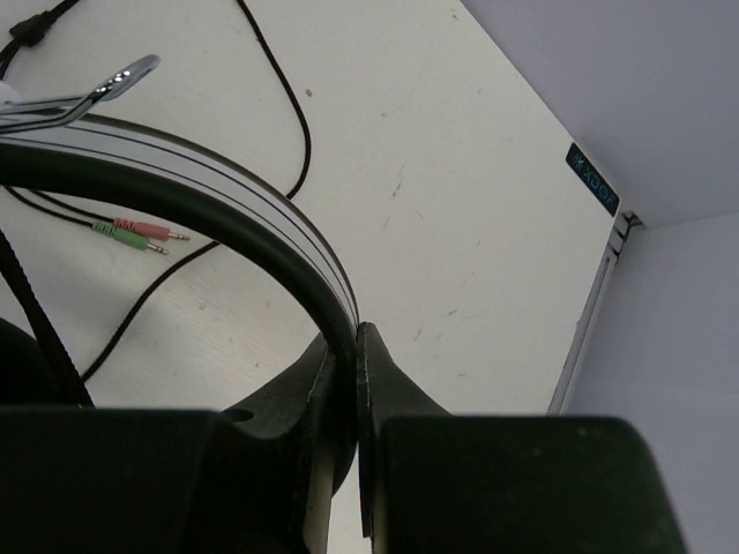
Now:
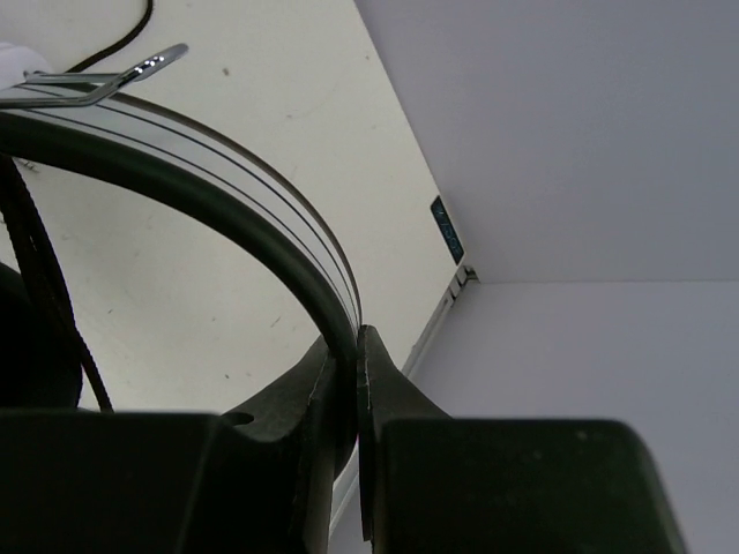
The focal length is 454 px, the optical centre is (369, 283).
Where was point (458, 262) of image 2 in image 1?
[615, 211]
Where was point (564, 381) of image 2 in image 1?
out of view
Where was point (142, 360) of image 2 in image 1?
hidden
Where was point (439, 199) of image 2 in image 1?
[575, 146]
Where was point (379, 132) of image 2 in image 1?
[486, 95]
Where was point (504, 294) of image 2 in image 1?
[682, 236]
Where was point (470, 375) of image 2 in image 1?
[655, 343]
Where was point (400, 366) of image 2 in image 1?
[565, 346]
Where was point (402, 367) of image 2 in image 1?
[568, 347]
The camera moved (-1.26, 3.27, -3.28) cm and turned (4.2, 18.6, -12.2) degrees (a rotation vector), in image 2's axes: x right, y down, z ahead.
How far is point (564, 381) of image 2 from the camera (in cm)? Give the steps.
Match in image 1: out of view, so can't triangulate
Depth: about 54.0 cm
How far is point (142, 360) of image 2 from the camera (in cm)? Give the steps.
Match in image 1: hidden, so can't triangulate
Depth: about 34.0 cm
